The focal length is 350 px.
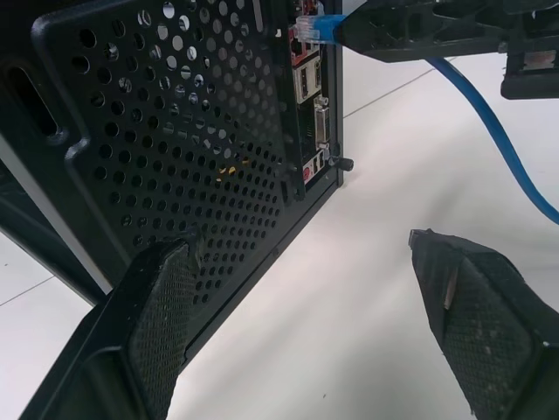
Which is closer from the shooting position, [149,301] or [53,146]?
[149,301]

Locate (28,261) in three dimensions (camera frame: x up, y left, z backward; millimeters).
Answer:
(-40, 201, -273)

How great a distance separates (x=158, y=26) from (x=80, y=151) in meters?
0.05

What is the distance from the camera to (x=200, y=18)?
13.3cm

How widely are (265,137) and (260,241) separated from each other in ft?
0.21

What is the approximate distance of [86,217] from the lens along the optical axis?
4.64 inches

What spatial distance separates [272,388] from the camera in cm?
17.4

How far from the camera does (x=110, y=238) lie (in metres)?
0.13

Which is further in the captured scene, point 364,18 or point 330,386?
point 330,386

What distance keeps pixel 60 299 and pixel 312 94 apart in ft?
0.73

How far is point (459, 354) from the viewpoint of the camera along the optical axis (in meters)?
0.07

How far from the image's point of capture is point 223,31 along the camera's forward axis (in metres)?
0.14

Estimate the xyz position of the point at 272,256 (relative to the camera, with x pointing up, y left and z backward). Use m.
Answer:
(-0.030, 0.005, -0.233)

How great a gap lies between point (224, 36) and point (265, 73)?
32mm

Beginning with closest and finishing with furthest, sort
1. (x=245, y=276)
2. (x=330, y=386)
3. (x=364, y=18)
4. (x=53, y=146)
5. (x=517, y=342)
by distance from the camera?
(x=517, y=342) < (x=53, y=146) < (x=364, y=18) < (x=330, y=386) < (x=245, y=276)

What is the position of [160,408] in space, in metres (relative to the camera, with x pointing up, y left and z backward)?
(-0.040, 0.024, -0.069)

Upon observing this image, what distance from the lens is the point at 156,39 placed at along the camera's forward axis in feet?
0.39

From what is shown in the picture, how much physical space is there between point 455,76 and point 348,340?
14.0 centimetres

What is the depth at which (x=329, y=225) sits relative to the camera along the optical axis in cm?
26.1

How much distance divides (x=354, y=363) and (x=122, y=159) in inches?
5.76

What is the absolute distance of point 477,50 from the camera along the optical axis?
12.0cm

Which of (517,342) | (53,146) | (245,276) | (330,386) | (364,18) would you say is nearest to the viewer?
(517,342)

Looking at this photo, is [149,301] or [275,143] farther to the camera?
[275,143]
